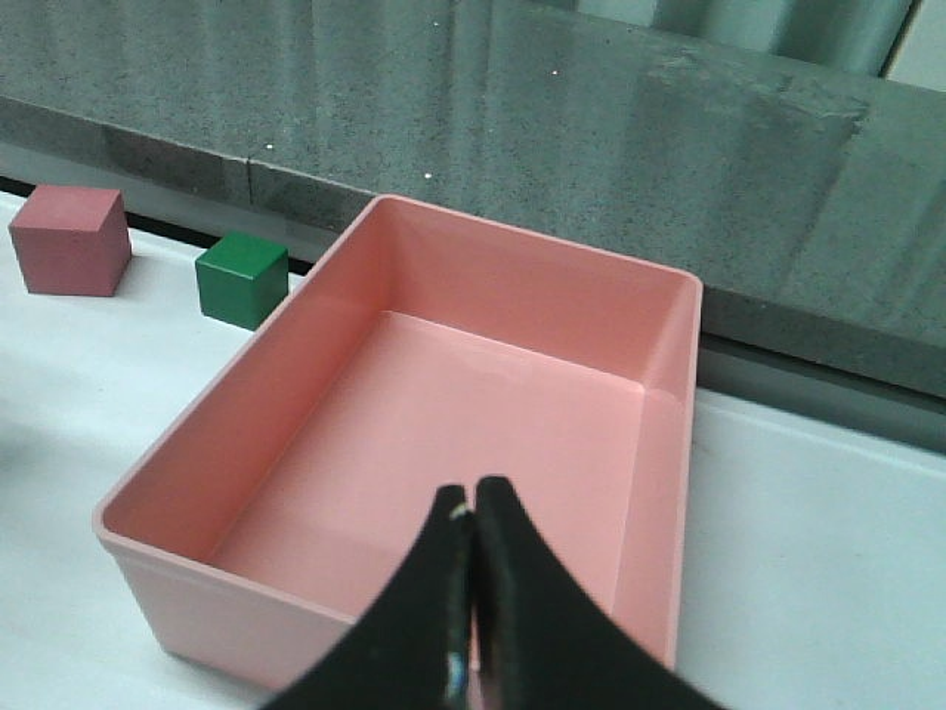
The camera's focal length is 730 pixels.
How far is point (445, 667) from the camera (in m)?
0.067
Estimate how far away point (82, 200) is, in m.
0.549
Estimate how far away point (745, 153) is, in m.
0.712
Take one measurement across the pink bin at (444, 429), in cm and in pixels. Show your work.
Real size ≈ 25.3 cm
Opposite edges: (167, 432), (688, 469)
Size in the image = sqrt((688 - 167)^2 + (469 - 432)^2) = 522 px
